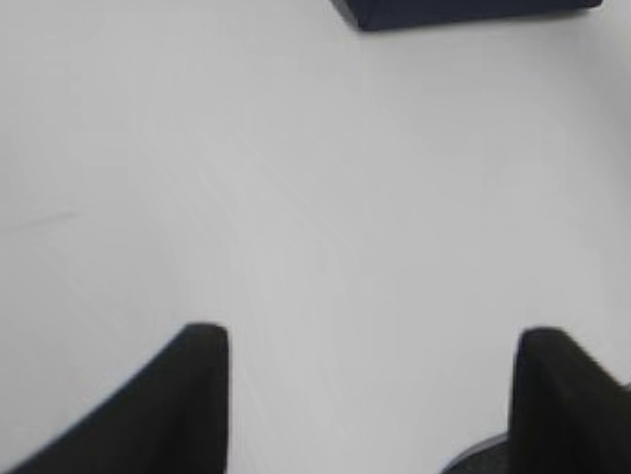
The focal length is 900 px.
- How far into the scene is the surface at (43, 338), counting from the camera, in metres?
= 0.381
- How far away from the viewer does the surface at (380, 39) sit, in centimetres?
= 46.9
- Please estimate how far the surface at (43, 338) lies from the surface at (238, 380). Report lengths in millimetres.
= 82
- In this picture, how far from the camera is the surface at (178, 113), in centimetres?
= 44.1
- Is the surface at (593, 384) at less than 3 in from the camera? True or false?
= False.
